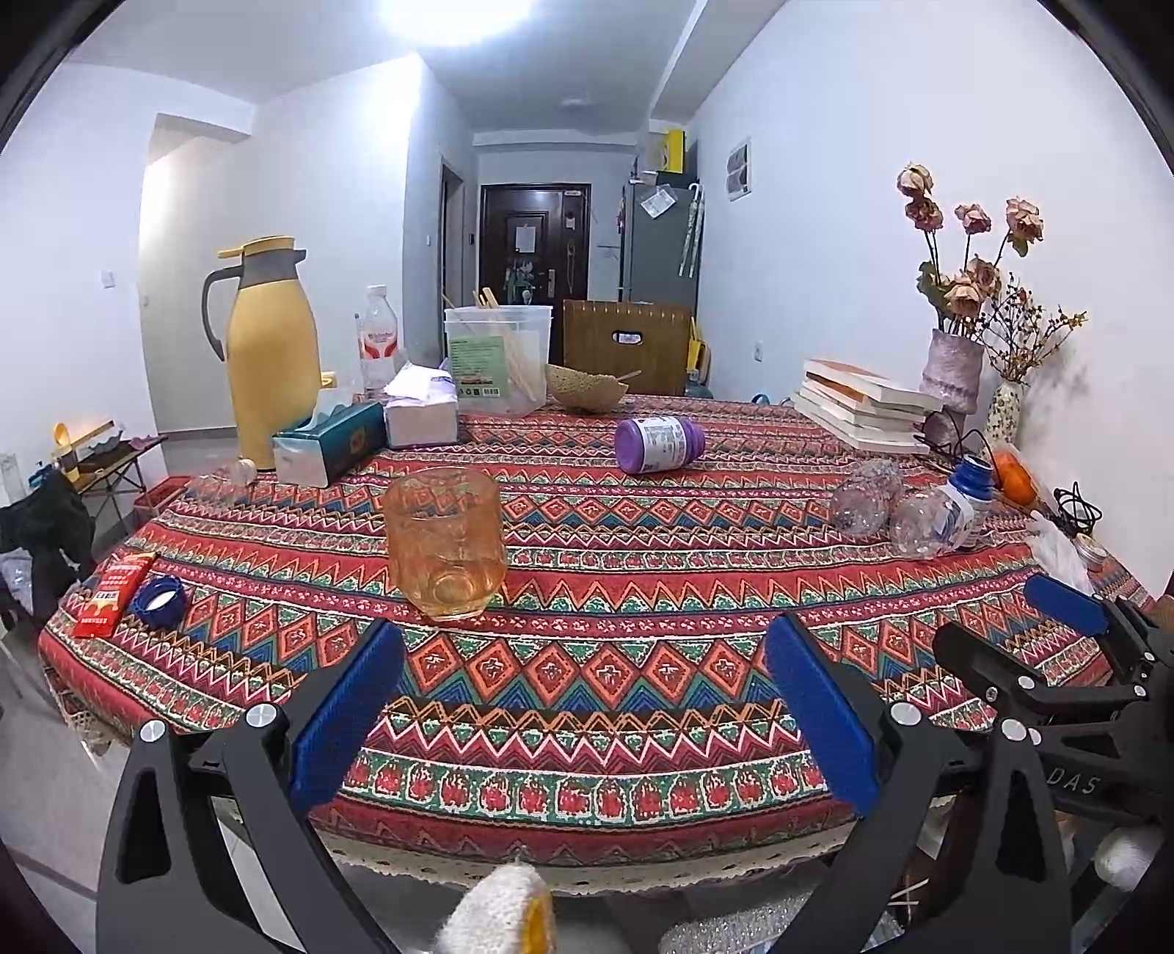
[request] If you cut the photo vertically between the yellow thermos jug and the purple jar, would the purple jar be on the left-hand piece?
Options: yes | no
[reply] no
[request] If a scanner swept across the photo starting from its left edge, which would it reach first, the purple jar or the yellow thermos jug?
Options: the yellow thermos jug | the purple jar
[reply] the yellow thermos jug
[request] If I pad the canvas so the teal tissue box at (312, 455) ends up centred, which side needs no padding, left or right?
Options: right | left
[reply] right
